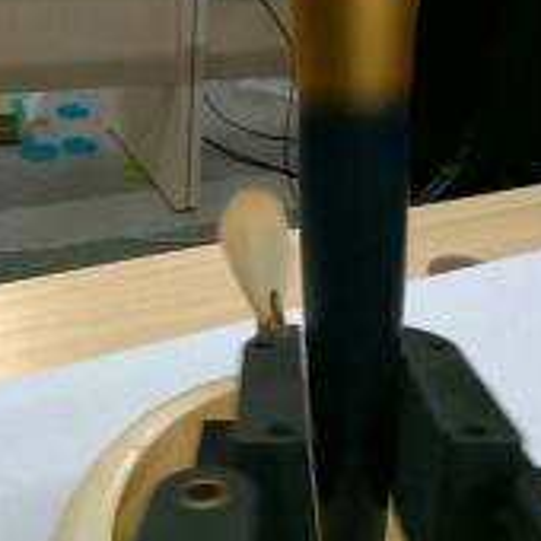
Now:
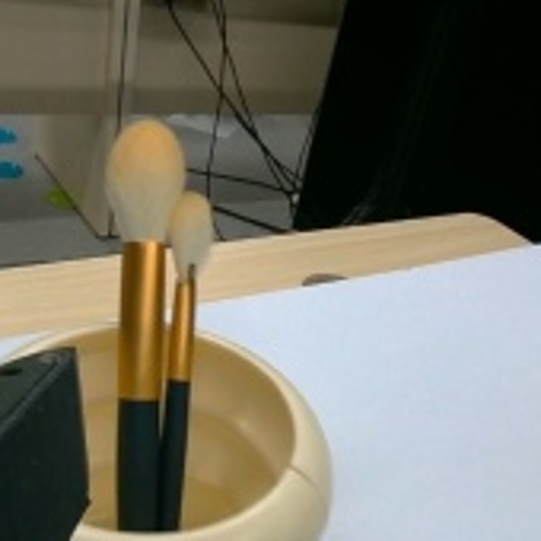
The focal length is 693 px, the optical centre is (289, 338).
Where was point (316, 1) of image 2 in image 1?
out of view
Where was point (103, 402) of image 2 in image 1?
hidden
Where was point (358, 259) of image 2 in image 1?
[487, 236]
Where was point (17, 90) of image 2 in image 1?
[89, 63]
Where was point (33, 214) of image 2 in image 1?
[109, 190]
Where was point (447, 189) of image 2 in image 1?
out of view
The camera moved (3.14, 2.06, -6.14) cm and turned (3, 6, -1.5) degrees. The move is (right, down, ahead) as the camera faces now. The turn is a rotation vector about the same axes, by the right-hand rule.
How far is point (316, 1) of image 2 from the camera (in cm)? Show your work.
Match in image 1: out of view, so can't triangulate
Depth by eye ≈ 166.4 cm
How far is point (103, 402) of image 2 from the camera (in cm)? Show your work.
Match in image 1: hidden, so can't triangulate
Depth by eye ≈ 22.5 cm
